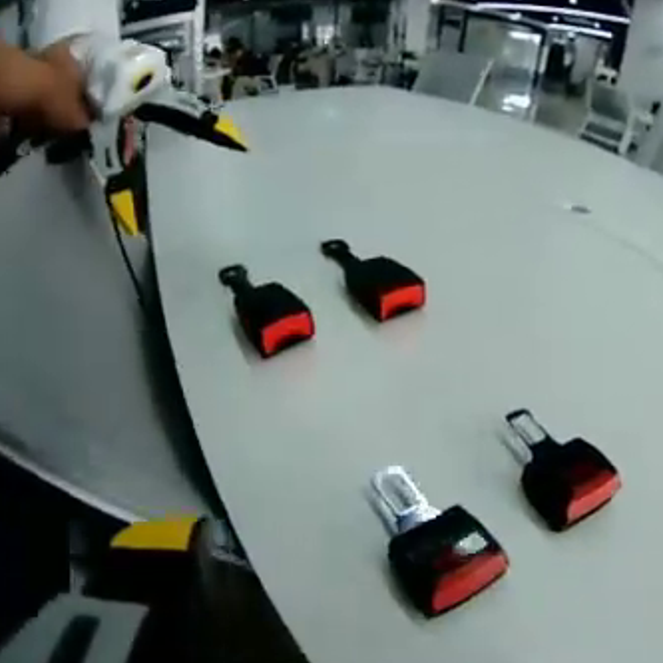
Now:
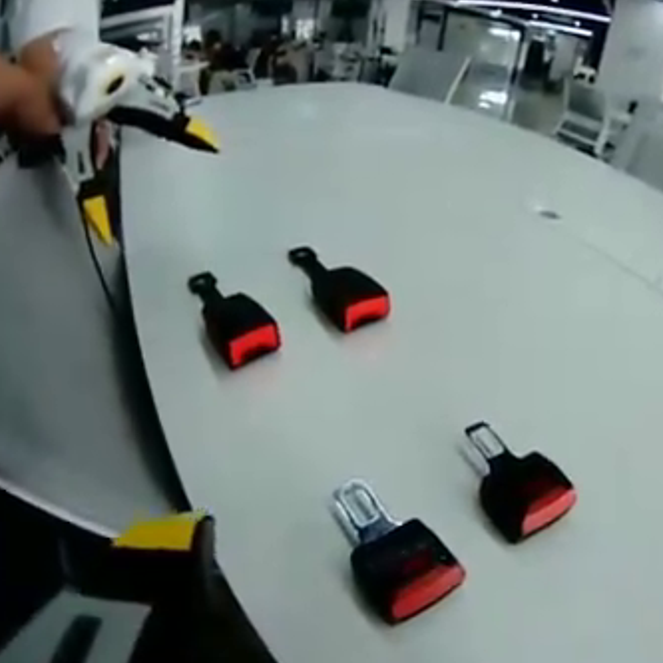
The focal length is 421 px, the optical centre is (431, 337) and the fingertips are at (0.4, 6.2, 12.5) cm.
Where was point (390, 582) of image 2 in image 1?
[430, 573]
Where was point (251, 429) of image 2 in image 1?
[285, 417]
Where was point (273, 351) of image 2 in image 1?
[307, 339]
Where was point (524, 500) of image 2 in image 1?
[568, 487]
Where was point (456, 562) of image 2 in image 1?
[500, 550]
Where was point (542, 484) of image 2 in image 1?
[586, 471]
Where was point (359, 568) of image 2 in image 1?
[397, 558]
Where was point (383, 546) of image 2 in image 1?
[422, 535]
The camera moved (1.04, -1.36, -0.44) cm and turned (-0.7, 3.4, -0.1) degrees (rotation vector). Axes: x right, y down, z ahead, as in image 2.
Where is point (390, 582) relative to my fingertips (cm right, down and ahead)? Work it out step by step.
In image 1: (430, 573)
Lens distortion: too large to triangulate
Depth ≈ 18.8 cm
Right of the camera ≈ -2.1 cm
Down from the camera ≈ 12.5 cm
Offset = (right, down, depth) - fingertips = (-2.1, 12.5, 18.8) - (0.4, 6.2, 12.5) = (-2.5, 6.3, 6.3) cm
Would closing now pinch that exact spot? no
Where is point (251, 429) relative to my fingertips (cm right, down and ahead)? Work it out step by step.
In image 1: (285, 417)
Lens distortion: too large to triangulate
Depth ≈ 27.4 cm
Right of the camera ≈ -12.8 cm
Down from the camera ≈ 6.5 cm
Offset = (right, down, depth) - fingertips = (-12.8, 6.5, 27.4) - (0.4, 6.2, 12.5) = (-13.2, 0.3, 14.9) cm
Would closing now pinch that exact spot? no
